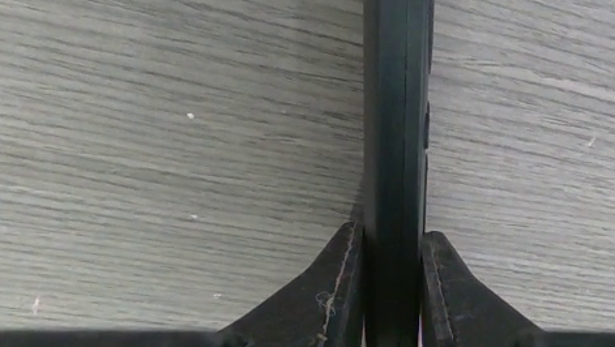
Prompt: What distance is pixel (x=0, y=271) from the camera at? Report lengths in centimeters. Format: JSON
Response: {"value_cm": 14.9}

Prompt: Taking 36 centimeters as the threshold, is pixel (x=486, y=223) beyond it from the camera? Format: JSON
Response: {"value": false}

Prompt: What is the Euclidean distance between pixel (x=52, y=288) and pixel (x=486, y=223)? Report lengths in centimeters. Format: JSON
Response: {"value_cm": 11.4}

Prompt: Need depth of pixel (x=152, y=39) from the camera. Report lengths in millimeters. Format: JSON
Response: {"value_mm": 133}

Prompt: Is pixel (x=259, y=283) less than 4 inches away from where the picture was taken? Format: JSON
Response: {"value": false}

